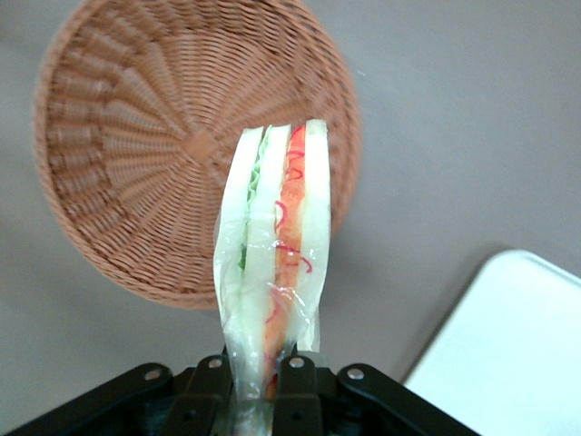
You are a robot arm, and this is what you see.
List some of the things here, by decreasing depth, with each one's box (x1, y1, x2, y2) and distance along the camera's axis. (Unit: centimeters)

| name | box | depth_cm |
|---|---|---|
| white tray | [406, 251, 581, 436] | 35.4 |
| brown wicker basket | [34, 0, 360, 308] | 34.5 |

